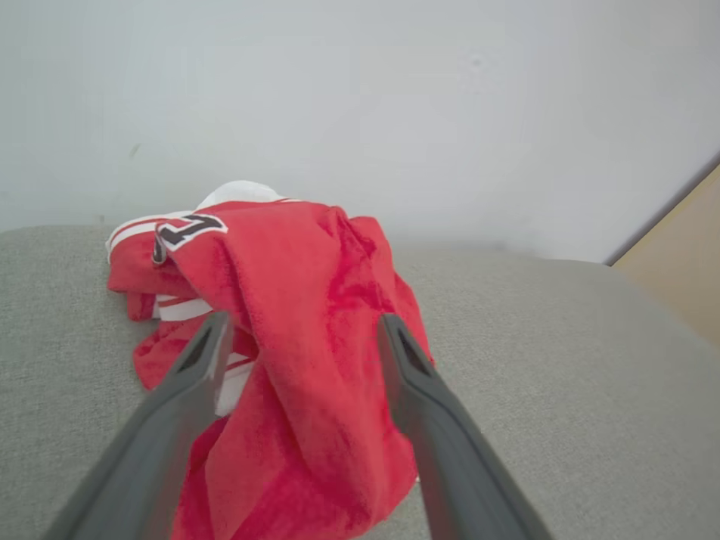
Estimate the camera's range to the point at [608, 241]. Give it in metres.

The depth is 0.933 m.

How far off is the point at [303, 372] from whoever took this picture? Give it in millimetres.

Roughly 128 mm from the viewpoint.

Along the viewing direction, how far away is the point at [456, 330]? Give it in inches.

Estimated at 12.7 in.

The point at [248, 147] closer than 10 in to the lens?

No

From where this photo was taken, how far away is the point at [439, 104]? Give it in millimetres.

Close to 490 mm.

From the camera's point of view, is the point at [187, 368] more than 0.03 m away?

Yes

